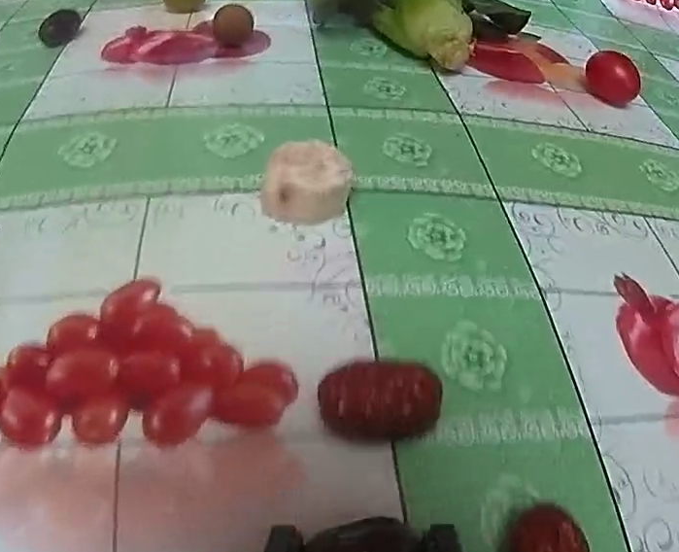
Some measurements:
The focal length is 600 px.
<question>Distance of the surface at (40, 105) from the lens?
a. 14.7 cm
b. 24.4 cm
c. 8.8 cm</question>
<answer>b</answer>
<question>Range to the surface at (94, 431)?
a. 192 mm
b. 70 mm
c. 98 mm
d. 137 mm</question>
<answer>d</answer>
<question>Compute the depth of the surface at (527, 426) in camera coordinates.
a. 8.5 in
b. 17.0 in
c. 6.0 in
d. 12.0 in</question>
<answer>c</answer>
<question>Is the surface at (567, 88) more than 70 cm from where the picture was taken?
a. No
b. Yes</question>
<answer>a</answer>
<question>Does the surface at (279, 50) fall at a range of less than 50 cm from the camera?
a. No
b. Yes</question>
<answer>b</answer>
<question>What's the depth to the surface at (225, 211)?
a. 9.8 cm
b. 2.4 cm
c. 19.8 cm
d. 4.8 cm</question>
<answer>c</answer>
